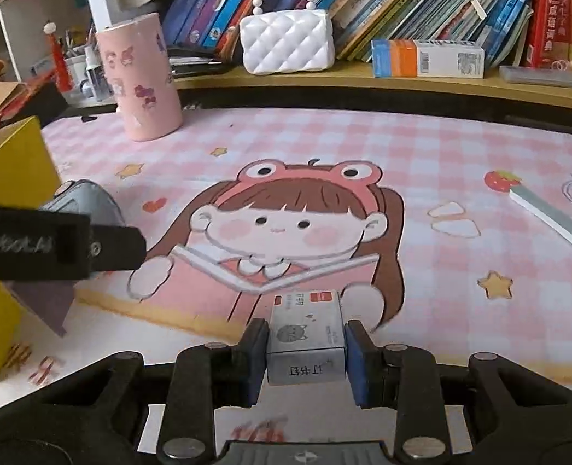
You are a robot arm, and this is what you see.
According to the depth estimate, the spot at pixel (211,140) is fifty centimetres from the camera.
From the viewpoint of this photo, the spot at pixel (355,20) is fifty-two centimetres away.
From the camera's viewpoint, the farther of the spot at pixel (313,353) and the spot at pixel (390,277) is the spot at pixel (390,277).
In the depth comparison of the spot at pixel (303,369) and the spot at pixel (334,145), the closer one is the spot at pixel (303,369).
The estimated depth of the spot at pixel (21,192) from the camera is thirty-one centimetres.
